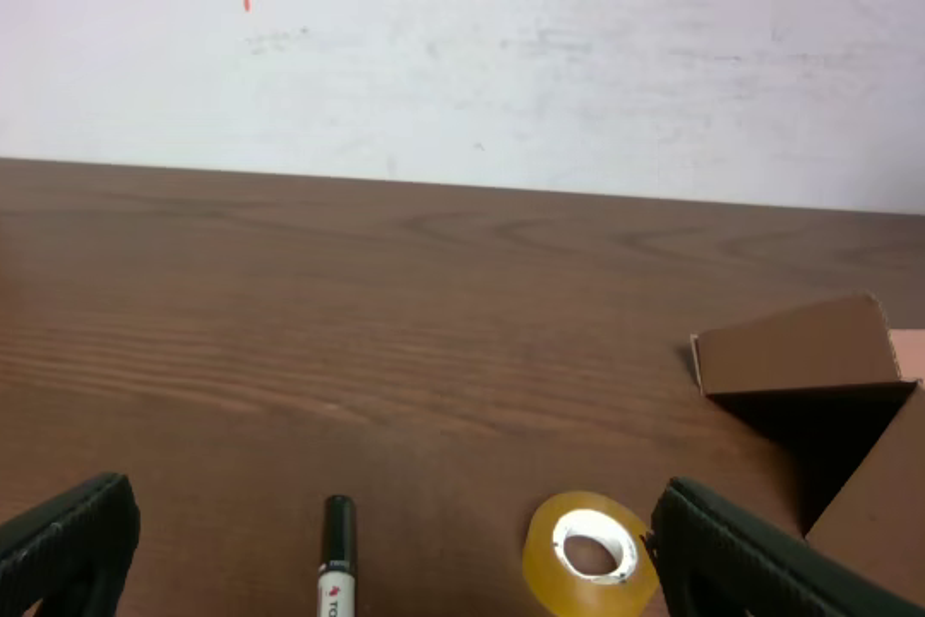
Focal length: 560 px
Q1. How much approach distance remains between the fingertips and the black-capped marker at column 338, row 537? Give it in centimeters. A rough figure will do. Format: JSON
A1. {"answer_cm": 10}

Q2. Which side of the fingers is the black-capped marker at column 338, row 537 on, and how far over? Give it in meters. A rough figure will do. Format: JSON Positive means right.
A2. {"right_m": -0.02}

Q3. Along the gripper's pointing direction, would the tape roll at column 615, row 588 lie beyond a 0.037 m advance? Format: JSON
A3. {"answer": true}

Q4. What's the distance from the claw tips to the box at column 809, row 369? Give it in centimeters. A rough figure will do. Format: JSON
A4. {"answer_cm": 26}

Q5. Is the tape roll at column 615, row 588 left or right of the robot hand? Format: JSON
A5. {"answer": "right"}

